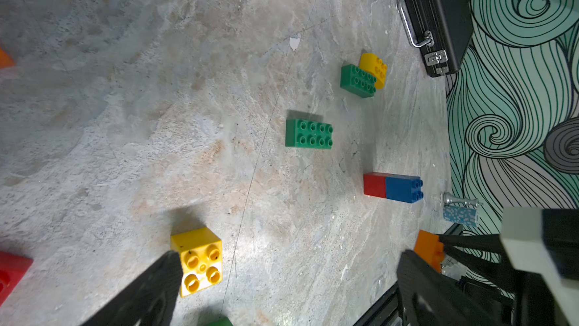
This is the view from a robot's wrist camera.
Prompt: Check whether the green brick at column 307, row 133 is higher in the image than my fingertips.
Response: Yes.

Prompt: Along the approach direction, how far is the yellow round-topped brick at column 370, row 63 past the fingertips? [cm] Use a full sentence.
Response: In the pointing direction, the distance still to close between the jaws and the yellow round-topped brick at column 370, row 63 is 31.9 centimeters.

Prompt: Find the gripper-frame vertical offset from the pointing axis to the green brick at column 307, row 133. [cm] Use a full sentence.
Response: The gripper's vertical error to the green brick at column 307, row 133, expressed in its own frame, is 3.6 centimeters down.

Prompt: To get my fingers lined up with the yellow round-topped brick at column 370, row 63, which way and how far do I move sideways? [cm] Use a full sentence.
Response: Centering the tool tip on the yellow round-topped brick at column 370, row 63 calls for a sideways translation of 13.8 centimeters right.

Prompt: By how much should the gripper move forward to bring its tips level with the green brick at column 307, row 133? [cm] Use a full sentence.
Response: Projected onto the approach axis, the distance from the fingertips to the green brick at column 307, row 133 comes to 18.1 centimeters.

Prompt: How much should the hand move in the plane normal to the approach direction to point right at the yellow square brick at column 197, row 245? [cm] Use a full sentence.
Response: The in-plane displacement from the gripper axis to the yellow square brick at column 197, row 245 amounts to 7.2 centimeters left and 6.5 centimeters down.

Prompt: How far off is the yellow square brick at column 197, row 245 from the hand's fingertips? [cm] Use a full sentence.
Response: Distance from the claw tips to the yellow square brick at column 197, row 245 is estimated at 11.2 centimeters.

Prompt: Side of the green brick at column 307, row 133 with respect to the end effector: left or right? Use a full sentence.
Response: Aligning the TCP with the green brick at column 307, row 133 requires a shift to the right.

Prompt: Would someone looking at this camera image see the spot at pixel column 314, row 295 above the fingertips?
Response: No.

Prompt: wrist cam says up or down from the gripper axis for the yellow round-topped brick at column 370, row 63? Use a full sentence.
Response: For the jaws to point directly at the yellow round-topped brick at column 370, row 63, the camera frame direction is up.

